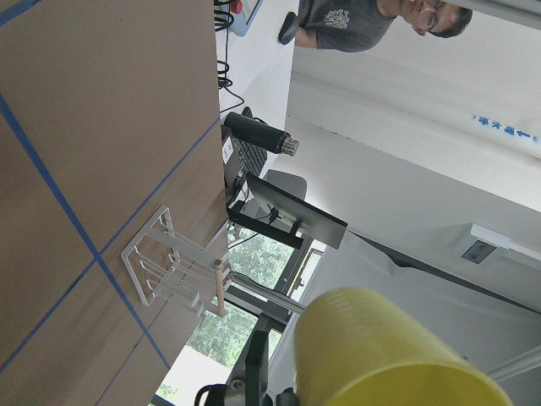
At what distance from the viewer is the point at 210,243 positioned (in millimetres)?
1160

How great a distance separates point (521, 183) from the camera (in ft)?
7.45

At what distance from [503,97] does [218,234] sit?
223.7 centimetres

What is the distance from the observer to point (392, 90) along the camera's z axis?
8.150 ft

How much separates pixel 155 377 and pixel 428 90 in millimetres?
2439

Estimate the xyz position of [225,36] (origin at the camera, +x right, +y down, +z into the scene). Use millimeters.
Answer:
(-111, -412, 960)

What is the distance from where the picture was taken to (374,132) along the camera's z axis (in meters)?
2.45

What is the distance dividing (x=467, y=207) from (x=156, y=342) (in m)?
2.03

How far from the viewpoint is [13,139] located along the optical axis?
16.52 inches

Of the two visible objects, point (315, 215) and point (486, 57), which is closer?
point (315, 215)

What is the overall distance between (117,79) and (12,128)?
160 millimetres

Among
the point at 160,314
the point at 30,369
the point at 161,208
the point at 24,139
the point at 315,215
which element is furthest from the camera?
the point at 315,215

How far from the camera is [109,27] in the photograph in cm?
47.8

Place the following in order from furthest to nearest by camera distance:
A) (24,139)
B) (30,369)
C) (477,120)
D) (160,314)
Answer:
(477,120) → (160,314) → (30,369) → (24,139)

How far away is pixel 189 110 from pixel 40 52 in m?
0.34

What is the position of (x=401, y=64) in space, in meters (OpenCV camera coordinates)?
(0.879, -0.943, 2.636)

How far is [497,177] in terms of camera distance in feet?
7.52

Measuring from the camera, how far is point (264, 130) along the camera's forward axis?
3.725 feet

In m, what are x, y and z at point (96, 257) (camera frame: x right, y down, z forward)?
(-0.288, 0.087, 0.651)

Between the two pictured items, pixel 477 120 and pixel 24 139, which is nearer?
pixel 24 139

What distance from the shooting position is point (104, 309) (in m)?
0.74

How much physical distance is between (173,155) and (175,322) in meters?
0.61
